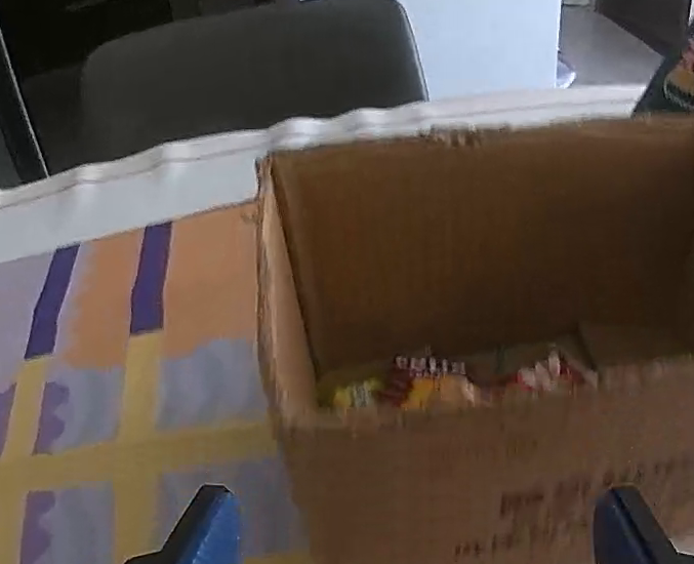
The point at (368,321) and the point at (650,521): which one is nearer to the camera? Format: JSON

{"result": "point at (650,521)"}

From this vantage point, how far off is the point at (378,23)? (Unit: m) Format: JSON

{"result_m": 0.644}

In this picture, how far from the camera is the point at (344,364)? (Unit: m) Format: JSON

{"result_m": 0.355}

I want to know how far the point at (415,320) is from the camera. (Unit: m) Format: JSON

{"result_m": 0.339}

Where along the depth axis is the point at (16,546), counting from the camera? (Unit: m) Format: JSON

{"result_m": 0.299}

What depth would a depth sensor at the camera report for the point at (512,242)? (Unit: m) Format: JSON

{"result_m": 0.309}

